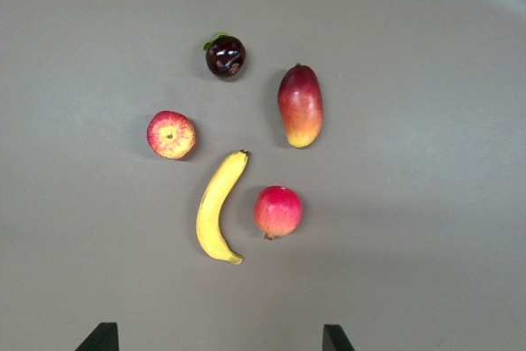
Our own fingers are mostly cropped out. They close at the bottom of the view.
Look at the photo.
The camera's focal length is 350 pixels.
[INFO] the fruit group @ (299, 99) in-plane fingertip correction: right: 9.5 cm and up: 19.7 cm
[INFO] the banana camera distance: 55.3 cm
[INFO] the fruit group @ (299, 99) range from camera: 51.5 cm
